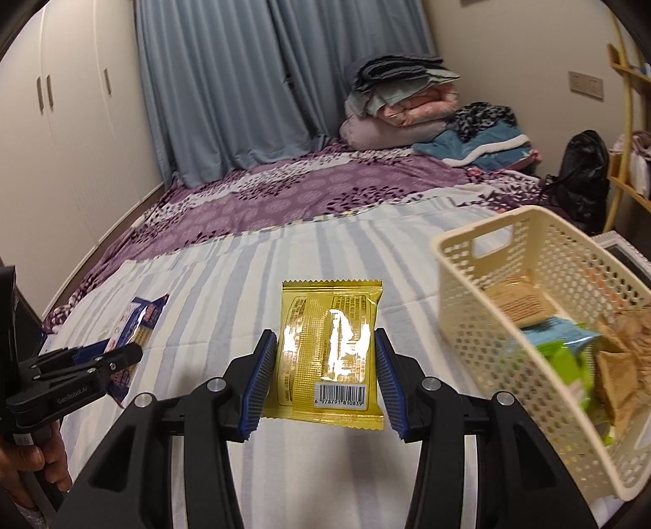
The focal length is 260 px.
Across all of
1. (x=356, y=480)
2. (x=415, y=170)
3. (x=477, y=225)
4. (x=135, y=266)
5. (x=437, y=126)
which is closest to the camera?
(x=356, y=480)

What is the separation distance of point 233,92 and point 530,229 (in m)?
1.539

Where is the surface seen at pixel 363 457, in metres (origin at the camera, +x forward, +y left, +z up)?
(0.165, -0.032, -0.157)

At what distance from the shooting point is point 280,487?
15.0 centimetres

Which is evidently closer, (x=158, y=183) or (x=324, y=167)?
(x=324, y=167)

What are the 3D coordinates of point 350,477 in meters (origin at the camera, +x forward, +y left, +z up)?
(0.152, -0.020, -0.169)

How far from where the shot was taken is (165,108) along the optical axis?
1104 mm

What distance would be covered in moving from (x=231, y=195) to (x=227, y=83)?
75.1cm

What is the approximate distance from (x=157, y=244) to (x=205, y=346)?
0.748 metres

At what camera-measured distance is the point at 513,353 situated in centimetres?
13.0

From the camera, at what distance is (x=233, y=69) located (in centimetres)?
108.2

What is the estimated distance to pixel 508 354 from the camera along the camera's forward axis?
13.8 centimetres

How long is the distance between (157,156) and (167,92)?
1.330 ft

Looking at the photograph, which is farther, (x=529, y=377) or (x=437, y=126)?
(x=437, y=126)

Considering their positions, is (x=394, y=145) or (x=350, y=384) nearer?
(x=350, y=384)

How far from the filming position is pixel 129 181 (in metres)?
1.006

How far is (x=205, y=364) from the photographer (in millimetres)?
278

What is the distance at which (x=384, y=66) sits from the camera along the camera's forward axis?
92.0 cm

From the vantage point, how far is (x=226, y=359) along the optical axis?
28.0 cm

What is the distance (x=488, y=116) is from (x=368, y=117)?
61.3cm

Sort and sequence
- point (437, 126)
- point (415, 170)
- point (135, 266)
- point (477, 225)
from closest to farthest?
point (477, 225)
point (135, 266)
point (415, 170)
point (437, 126)

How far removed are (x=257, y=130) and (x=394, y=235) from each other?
1.256 m

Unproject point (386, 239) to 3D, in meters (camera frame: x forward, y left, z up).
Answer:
(0.448, -0.108, 0.044)
